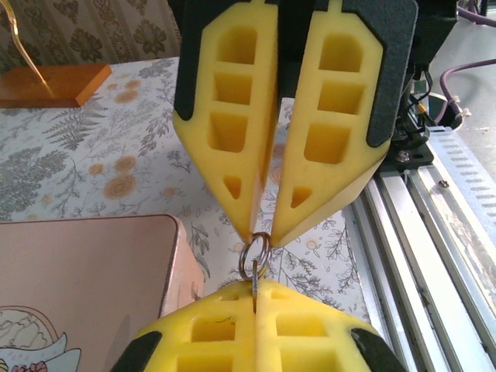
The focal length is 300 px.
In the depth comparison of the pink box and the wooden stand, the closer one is the pink box.
